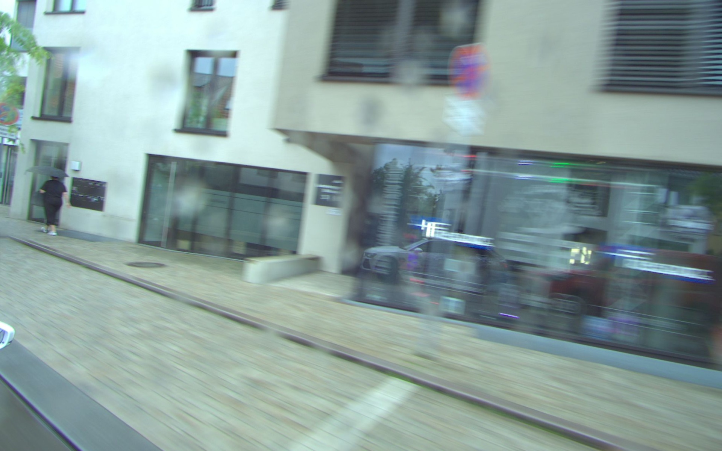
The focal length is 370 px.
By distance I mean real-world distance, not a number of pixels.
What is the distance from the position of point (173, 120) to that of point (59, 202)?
405cm

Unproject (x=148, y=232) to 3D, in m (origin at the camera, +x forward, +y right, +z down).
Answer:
(12.11, -6.98, -0.09)

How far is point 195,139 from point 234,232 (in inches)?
118

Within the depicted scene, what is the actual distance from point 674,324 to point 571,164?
2568mm

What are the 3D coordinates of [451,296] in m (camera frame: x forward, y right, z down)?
(6.21, 1.48, 0.99)

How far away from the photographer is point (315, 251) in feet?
32.4

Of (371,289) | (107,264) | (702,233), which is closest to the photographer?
(702,233)

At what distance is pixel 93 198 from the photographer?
474 inches

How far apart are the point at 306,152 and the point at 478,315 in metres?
6.28

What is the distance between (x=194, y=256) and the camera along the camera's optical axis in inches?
414

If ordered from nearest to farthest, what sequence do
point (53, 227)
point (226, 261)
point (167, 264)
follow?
point (167, 264), point (226, 261), point (53, 227)

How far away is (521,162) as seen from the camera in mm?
5781

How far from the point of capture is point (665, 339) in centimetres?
547

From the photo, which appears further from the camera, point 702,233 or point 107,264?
point 107,264

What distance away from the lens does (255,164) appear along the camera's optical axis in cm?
1040

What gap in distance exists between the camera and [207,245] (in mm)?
12710

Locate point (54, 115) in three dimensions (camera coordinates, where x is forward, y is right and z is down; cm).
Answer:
(1086, -901, -339)

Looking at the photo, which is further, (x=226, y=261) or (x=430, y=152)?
(x=226, y=261)

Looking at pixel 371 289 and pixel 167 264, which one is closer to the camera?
pixel 371 289

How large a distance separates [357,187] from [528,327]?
5719 mm

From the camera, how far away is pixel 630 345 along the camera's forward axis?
217 inches

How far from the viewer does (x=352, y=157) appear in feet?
30.8

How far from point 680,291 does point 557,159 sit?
6.05 metres
